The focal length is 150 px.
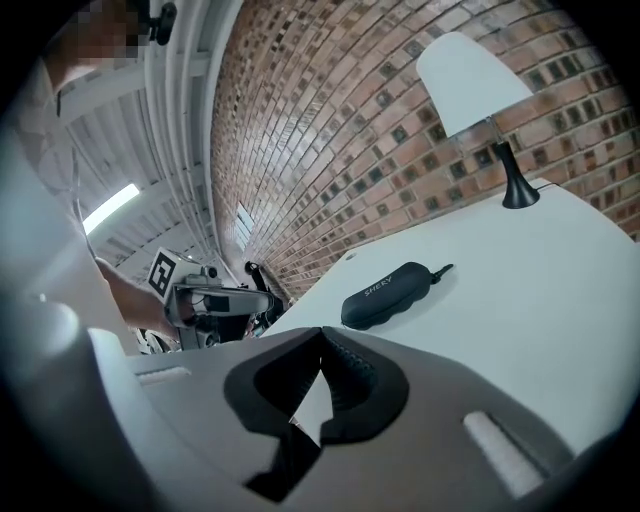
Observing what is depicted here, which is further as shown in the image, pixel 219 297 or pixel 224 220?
pixel 224 220

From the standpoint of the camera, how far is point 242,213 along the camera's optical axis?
1.542 meters

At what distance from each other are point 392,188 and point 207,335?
24.49 inches

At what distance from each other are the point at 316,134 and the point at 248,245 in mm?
1859

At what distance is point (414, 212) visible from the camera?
1.559ft

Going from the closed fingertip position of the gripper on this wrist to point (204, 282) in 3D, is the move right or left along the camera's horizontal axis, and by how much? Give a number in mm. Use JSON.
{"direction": "left", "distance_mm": 160}

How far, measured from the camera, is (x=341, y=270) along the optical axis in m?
0.591

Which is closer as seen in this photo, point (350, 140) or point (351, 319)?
point (351, 319)

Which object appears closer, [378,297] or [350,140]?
[378,297]

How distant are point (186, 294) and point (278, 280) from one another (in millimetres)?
1879

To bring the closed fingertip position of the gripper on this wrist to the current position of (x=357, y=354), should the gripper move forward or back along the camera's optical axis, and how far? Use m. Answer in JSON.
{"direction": "back", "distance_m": 0.037}

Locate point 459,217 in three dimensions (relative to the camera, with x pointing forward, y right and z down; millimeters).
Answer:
(332, 385, -100)

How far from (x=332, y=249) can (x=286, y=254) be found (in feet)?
1.956

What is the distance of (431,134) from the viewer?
308mm

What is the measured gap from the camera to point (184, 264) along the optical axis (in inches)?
6.53

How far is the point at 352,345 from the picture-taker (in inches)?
3.08

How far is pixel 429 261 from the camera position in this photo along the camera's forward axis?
0.284 metres

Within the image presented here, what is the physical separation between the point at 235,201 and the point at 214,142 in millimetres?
674

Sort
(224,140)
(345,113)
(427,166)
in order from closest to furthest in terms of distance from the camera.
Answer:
(427,166) → (345,113) → (224,140)

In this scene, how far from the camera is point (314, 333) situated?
9.4 cm

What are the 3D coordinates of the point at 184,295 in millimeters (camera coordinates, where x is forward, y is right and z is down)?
(150, -175, 54)

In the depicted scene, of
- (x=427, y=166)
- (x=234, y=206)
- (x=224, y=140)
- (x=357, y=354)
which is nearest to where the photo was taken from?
(x=357, y=354)

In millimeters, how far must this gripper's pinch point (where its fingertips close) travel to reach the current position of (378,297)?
143

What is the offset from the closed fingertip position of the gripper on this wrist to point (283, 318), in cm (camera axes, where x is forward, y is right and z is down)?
(39.8, -12.9, 17.9)

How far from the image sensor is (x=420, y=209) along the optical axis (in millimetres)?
455

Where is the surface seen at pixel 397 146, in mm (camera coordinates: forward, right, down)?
(392, 239, -338)

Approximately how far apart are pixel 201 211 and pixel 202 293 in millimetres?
4016
